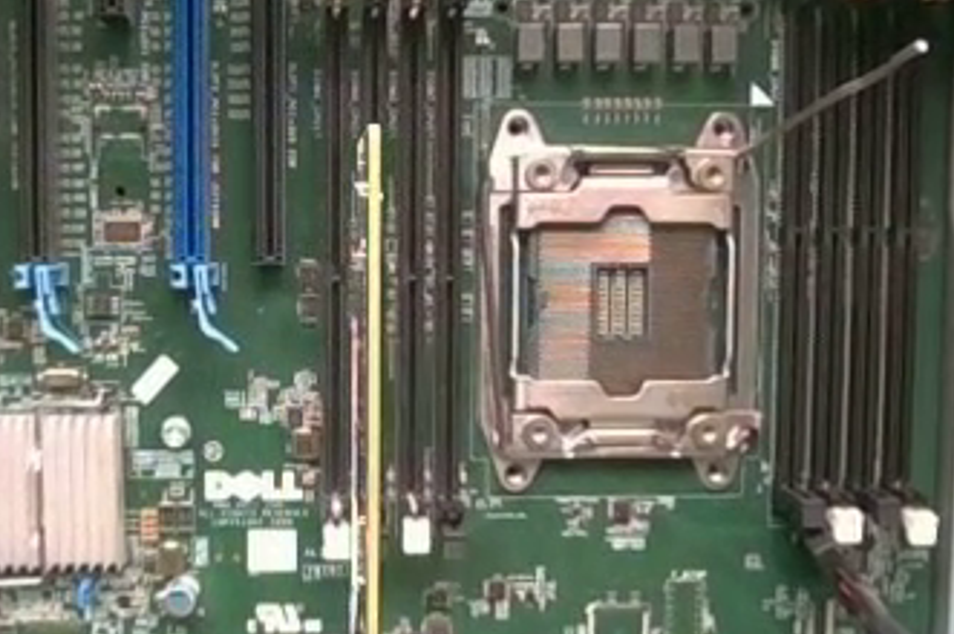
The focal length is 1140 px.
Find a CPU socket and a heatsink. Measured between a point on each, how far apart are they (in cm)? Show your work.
CPU socket: pixel (618, 252), depth ~ 30.7 cm
Heatsink: pixel (41, 479), depth ~ 30.5 cm
Offset across the image ~ 16.7 cm
Depth offset = 30.7 - 30.5 = 0.2 cm
Straight-line distance = sqrt(offset across the image**2 + depth offset**2) = sqrt(16.7**2 + 0.2**2) = 16.7 cm
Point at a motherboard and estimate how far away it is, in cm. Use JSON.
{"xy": [497, 416], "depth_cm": 31.0}
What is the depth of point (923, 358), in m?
0.314
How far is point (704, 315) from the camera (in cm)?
30.9
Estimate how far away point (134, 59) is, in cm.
30.5
